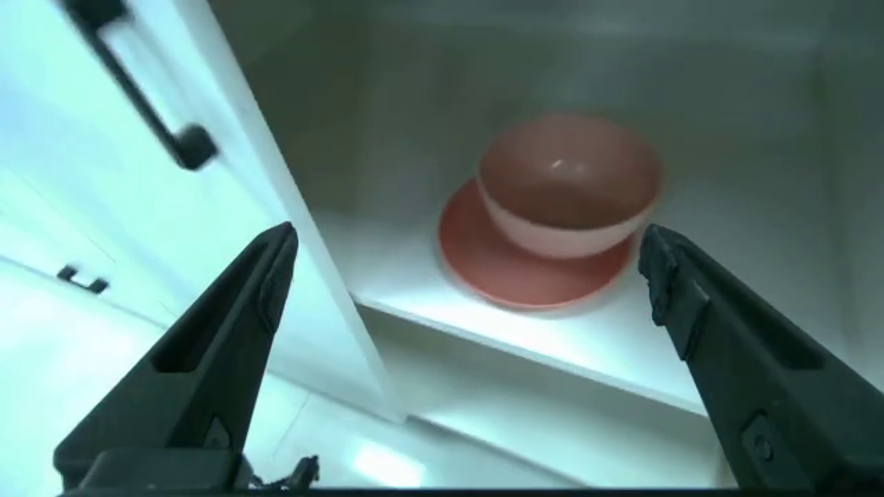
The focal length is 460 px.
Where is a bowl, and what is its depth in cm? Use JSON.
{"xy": [569, 178], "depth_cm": 38.7}
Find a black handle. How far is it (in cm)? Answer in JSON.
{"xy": [191, 147], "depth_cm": 23.2}
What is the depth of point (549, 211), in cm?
38.1
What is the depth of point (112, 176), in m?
0.322
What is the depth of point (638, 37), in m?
0.518
